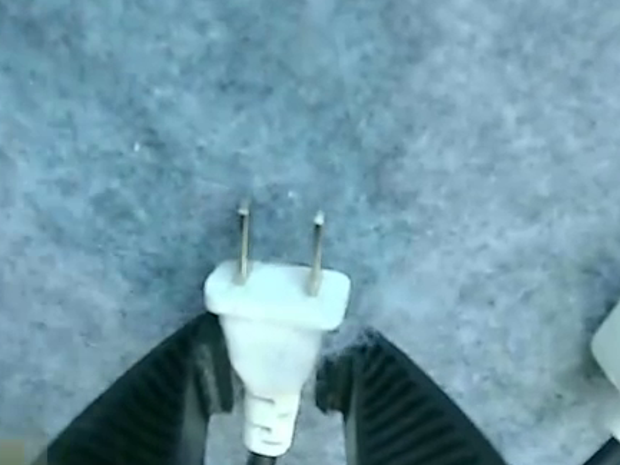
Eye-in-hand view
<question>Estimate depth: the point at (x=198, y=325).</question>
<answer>113 millimeters.</answer>
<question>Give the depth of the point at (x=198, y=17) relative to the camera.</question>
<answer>100 millimeters.</answer>
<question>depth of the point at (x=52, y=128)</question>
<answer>106 millimeters.</answer>
